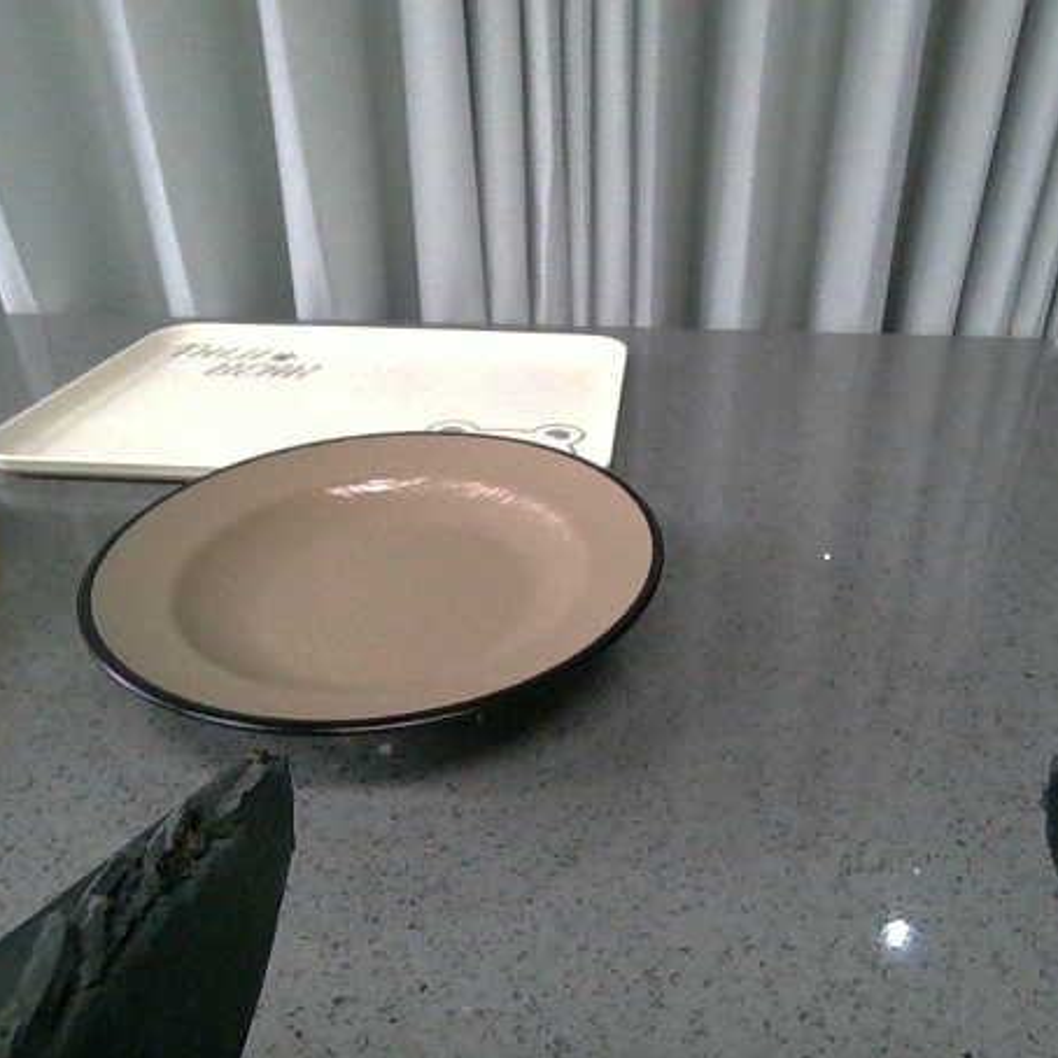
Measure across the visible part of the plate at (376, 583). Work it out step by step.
Actual size ≈ 21.7 cm
Edge pixels: (82, 583), (658, 583)
Apparent size = 658 - 82 = 576 px
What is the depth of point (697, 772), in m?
0.33
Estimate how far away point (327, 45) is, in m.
0.72
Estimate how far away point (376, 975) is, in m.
0.26
